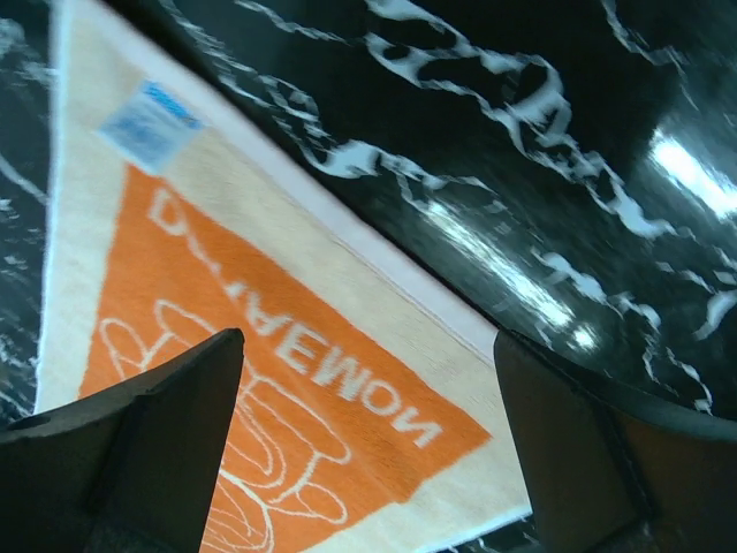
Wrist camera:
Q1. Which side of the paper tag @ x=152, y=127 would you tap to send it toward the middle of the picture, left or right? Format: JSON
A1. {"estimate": "left"}

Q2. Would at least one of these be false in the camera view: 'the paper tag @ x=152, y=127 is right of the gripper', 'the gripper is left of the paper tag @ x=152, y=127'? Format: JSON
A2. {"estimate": "yes"}

